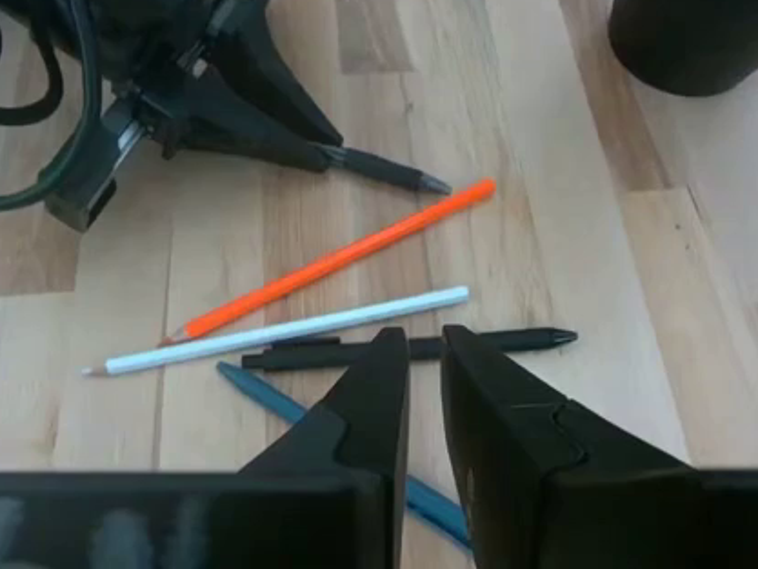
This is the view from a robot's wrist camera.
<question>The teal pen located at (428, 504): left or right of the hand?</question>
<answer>right</answer>
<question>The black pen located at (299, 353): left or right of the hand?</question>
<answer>left</answer>
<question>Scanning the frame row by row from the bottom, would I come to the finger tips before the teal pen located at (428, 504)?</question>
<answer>no</answer>
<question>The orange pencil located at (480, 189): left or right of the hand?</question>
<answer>right</answer>
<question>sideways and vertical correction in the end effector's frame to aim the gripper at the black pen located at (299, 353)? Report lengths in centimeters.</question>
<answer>4.0 left, then 7.8 down</answer>
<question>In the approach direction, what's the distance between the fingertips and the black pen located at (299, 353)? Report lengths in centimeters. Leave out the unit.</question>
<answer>12.7</answer>
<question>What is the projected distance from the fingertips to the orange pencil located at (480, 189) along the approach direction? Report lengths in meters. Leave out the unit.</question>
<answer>0.187</answer>
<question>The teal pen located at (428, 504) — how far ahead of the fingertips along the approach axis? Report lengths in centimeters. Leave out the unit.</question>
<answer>8.5</answer>
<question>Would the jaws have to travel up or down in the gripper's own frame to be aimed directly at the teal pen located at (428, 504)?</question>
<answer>down</answer>
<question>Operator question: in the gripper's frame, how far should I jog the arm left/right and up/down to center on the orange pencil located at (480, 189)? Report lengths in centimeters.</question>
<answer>4.5 right, then 2.1 down</answer>
